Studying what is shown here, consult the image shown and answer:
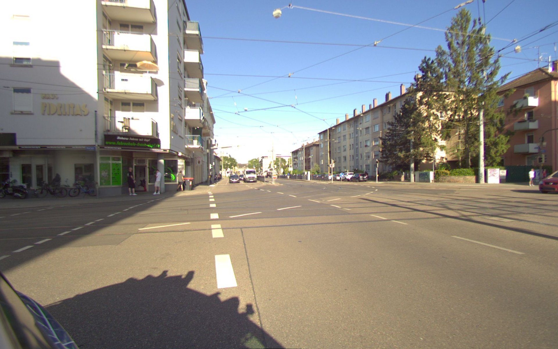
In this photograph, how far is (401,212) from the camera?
9370 millimetres

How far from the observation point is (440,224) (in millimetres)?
7302

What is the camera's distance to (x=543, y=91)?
3481 centimetres

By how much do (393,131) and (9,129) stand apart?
47.4m

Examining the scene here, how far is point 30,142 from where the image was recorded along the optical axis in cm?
1747

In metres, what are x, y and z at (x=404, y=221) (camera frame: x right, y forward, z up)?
(3.45, 7.73, -1.24)

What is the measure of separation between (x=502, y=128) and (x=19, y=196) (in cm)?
4610

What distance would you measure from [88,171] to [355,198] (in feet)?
56.8

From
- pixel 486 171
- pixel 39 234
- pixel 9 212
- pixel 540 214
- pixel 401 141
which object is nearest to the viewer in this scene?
pixel 39 234

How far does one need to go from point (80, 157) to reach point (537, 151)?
48065 millimetres

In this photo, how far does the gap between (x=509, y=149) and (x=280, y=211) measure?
42811mm

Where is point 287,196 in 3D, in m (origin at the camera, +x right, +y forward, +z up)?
(0.78, 17.10, -1.30)

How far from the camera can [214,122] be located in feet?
255

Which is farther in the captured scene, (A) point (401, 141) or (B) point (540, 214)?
(A) point (401, 141)

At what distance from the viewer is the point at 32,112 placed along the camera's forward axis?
17.5m

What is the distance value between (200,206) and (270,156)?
3096 centimetres

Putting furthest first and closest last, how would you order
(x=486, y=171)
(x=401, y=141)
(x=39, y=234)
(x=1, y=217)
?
(x=401, y=141), (x=486, y=171), (x=1, y=217), (x=39, y=234)

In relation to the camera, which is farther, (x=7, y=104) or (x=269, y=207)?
(x=7, y=104)

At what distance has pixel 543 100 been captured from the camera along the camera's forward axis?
1367 inches

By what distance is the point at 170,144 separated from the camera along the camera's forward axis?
22.4 meters

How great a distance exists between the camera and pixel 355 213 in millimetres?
9315

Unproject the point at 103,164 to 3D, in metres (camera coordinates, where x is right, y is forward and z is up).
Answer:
(-11.59, 19.65, 0.58)

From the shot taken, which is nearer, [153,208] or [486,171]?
[153,208]
